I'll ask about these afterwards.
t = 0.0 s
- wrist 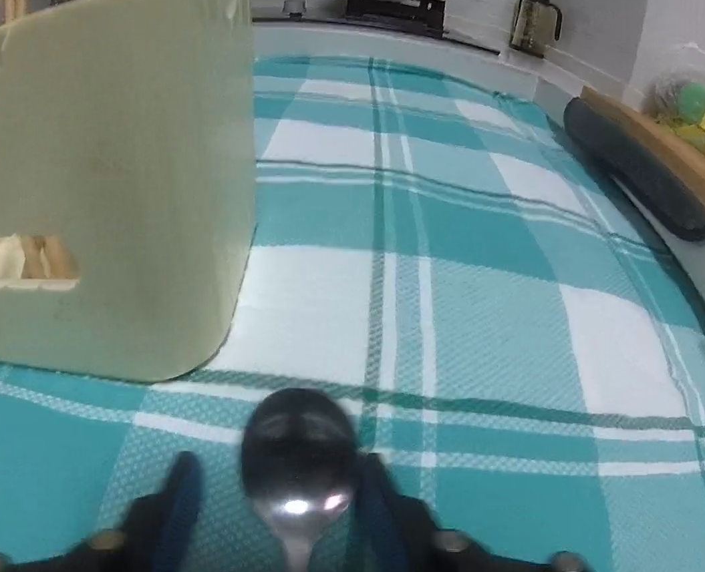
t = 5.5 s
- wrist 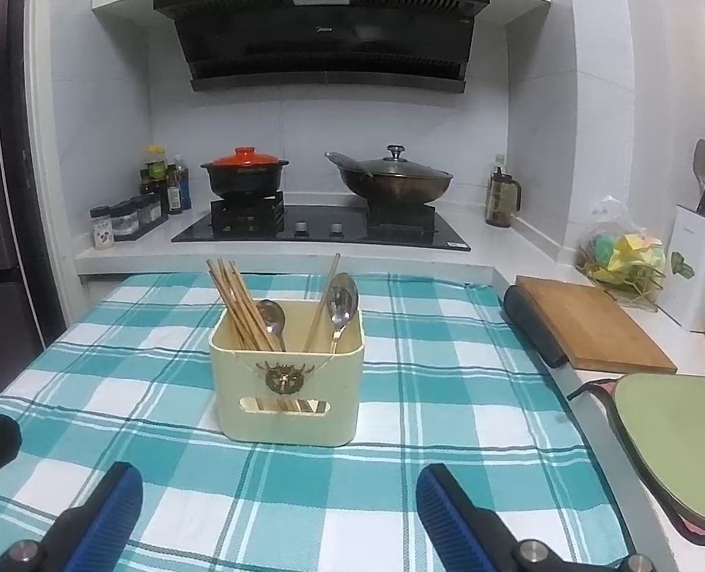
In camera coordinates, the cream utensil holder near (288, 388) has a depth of 401 mm.
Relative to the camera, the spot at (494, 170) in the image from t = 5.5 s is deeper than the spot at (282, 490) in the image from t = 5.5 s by 949 mm.
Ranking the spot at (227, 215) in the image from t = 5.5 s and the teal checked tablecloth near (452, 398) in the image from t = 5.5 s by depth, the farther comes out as the spot at (227, 215) in the image from t = 5.5 s.
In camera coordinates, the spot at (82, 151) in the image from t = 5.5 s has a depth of 889 mm.
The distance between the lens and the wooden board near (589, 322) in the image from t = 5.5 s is 616 mm.
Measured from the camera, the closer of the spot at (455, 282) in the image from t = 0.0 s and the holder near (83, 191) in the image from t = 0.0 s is the holder near (83, 191) in the image from t = 0.0 s.
